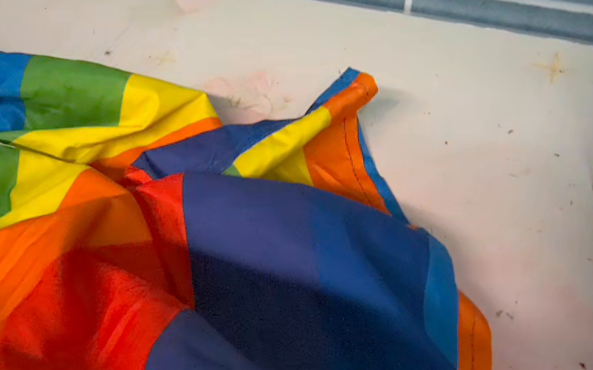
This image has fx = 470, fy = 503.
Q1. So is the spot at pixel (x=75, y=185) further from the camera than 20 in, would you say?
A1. no

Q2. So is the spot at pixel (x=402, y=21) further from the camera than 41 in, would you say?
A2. no

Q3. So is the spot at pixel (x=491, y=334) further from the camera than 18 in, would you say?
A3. no

